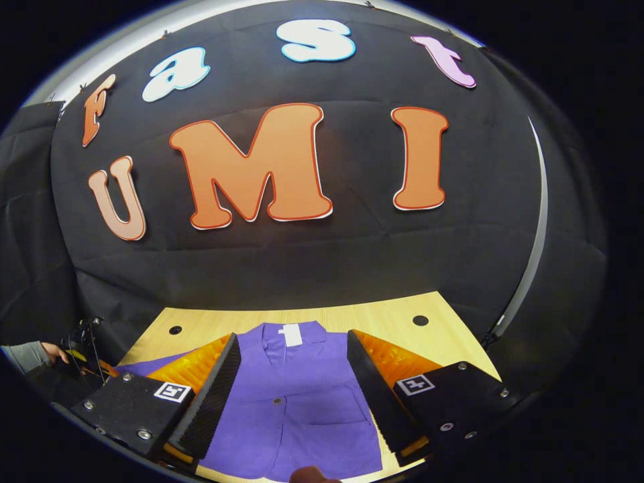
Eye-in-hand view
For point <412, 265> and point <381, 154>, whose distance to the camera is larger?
point <412, 265>
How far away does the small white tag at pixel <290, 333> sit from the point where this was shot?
about 587 mm
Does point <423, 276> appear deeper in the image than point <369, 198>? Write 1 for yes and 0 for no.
1
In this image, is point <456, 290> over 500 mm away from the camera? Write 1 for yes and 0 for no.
1
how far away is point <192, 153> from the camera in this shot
about 379 mm
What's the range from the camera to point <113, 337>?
about 522 mm
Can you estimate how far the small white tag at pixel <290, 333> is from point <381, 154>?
about 595 mm
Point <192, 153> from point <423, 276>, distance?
about 773 mm
